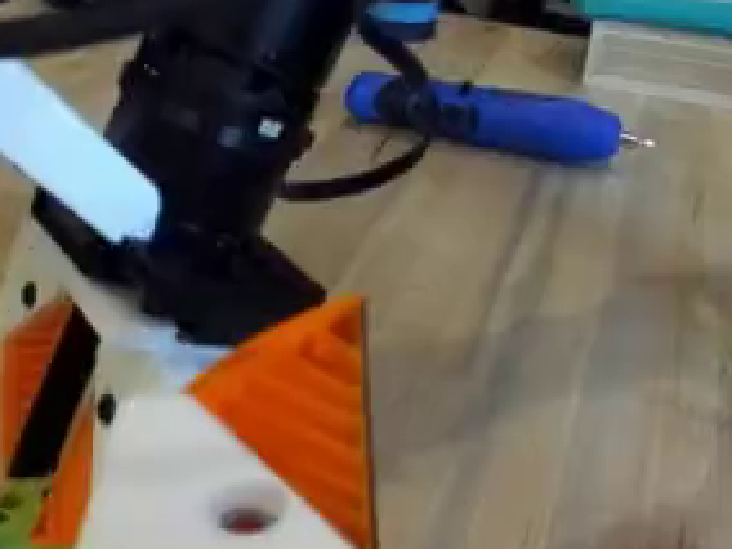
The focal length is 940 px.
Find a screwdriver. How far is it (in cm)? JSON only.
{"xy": [555, 130], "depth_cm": 67.1}
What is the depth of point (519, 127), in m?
0.677
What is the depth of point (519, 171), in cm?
67.9
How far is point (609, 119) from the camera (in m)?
0.676
